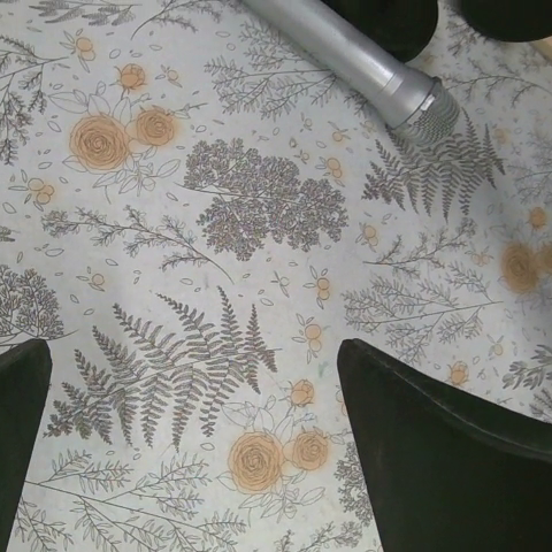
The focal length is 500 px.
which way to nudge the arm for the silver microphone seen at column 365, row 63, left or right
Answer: right
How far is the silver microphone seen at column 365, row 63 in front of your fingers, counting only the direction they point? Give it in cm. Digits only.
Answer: 28.2
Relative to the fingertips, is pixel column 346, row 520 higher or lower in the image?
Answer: lower
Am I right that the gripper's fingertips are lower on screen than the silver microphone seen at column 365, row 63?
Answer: yes
